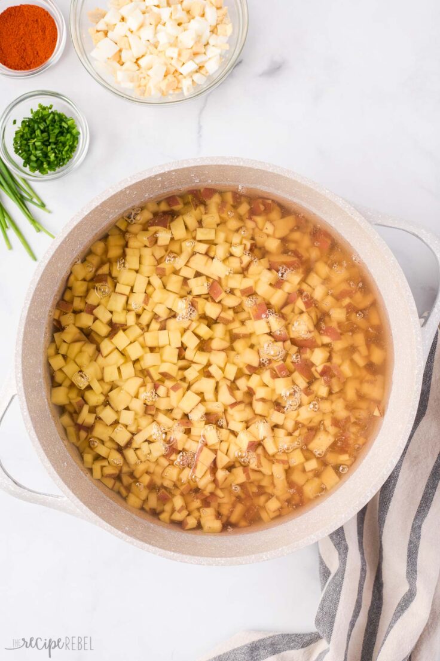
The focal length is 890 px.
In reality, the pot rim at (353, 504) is 28.0 cm wide.
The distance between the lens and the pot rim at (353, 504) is 62.1 cm.
